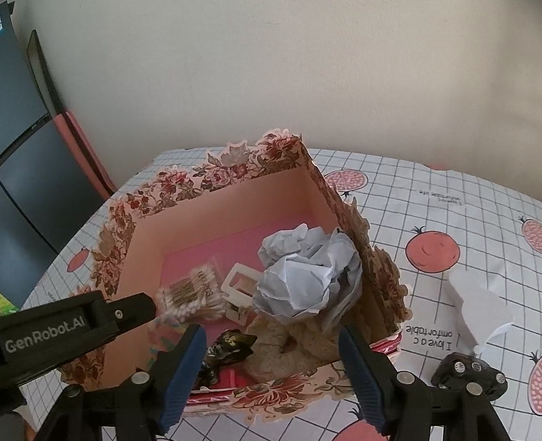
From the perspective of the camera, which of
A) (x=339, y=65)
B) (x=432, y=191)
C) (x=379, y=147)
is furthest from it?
(x=379, y=147)

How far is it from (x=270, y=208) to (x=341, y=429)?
0.26 metres

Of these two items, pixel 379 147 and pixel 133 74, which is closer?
pixel 379 147

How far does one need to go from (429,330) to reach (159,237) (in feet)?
1.10

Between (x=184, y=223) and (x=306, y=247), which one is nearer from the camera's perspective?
(x=306, y=247)

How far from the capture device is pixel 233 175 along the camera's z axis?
28.7 centimetres

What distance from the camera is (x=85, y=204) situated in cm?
118.9

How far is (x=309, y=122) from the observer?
20.02 inches

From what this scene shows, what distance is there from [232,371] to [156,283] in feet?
0.57

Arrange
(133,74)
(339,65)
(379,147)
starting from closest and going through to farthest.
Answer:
1. (339,65)
2. (379,147)
3. (133,74)

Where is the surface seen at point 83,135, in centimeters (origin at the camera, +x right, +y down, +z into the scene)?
(-106.4, -54.1, 110.3)

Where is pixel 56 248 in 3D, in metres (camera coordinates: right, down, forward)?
(-1.201, 0.099, 1.022)

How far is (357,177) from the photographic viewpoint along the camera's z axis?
37.6 centimetres

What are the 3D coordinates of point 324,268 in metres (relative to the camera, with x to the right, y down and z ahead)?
(0.029, 0.026, 0.133)

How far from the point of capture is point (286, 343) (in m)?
0.20

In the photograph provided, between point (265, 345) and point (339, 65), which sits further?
point (339, 65)

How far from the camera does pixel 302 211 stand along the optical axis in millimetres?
326

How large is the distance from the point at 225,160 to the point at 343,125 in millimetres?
308

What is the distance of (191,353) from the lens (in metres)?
0.08

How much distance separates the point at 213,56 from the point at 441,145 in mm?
520

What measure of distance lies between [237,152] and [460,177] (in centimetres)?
35.0

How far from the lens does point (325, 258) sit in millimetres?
142

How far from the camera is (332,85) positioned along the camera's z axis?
0.43 m
